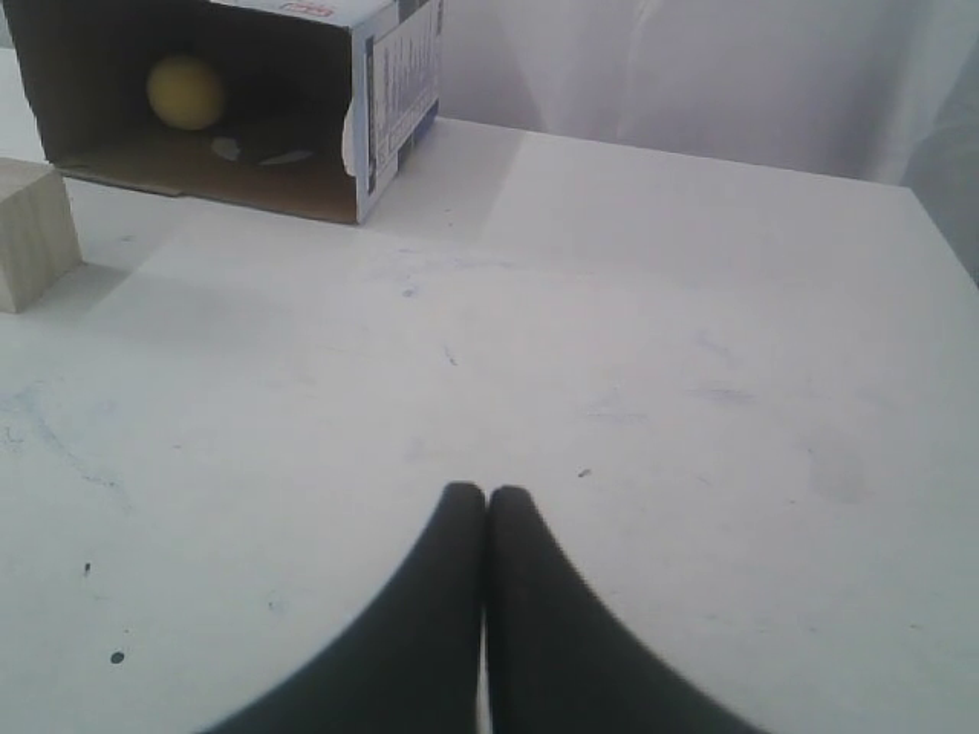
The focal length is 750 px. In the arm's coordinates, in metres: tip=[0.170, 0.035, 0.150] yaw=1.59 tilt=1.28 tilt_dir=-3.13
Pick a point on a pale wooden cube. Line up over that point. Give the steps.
Pale wooden cube: at (32, 230)
Spot straight below the gripper: below the picture
Error right in the picture ≈ -0.244 m
Error up in the picture ≈ 0.296 m
Picture right, in the arm's axes = (cos(yaw), sin(yaw)) = (cos(1.59), sin(1.59)) = (-0.019, 1.000)
Picture up, in the arm's axes = (-sin(yaw), cos(yaw)) = (-1.000, -0.019)
Move = error right × picture right + error up × picture up = -0.244 × (-0.019, 1.000) + 0.296 × (-1.000, -0.019) = (-0.291, -0.250) m
New position = tip + move = (0.170, 0.035) + (-0.291, -0.250) = (-0.121, -0.215) m
Length of the move = √((-0.291)² + (-0.250)²) = 0.384 m
Already lined up (within 0.02 m)? 0.384 ≥ 0.02, so no
